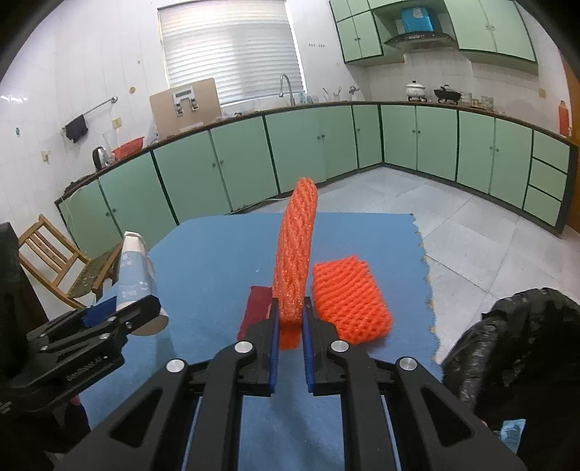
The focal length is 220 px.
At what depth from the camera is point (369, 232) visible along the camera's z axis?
1.145 feet

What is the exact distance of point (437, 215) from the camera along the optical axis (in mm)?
1277

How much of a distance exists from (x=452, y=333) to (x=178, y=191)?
176.1cm

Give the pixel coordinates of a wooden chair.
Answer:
(54, 261)

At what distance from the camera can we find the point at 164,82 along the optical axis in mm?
1307

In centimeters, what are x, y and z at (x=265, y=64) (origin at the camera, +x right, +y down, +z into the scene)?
(-25.2, -183.6, 168.0)

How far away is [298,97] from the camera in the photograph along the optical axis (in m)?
2.01

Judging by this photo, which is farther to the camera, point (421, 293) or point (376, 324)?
point (421, 293)

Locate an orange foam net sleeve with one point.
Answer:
(295,253)

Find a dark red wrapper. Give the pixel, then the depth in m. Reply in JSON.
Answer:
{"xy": [255, 308], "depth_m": 0.243}

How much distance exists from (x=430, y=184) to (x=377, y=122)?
894 mm

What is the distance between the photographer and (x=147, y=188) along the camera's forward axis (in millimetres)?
1270

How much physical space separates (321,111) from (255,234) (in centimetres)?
172.4

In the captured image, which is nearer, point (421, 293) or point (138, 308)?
point (138, 308)

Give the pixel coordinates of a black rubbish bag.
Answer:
(514, 344)

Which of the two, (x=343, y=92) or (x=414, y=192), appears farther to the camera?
(x=343, y=92)

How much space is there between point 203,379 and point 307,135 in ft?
6.29

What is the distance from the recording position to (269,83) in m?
1.80

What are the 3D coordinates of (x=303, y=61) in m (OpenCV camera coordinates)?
(0.145, -2.052, 1.824)

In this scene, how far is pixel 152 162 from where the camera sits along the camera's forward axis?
1.22m

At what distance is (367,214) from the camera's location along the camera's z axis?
400mm
